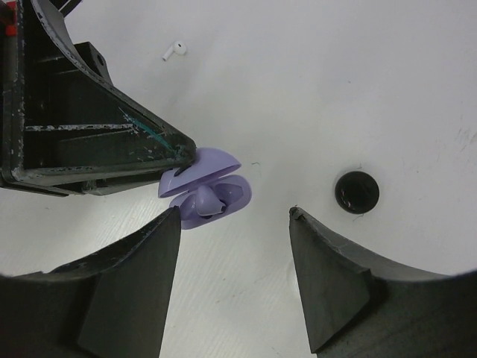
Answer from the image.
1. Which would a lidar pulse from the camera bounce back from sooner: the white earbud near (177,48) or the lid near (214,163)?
the lid
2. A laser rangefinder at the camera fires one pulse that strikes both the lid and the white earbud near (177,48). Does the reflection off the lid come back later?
no
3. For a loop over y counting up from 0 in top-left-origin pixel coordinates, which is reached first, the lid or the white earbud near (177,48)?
the white earbud
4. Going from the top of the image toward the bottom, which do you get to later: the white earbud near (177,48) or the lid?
the lid
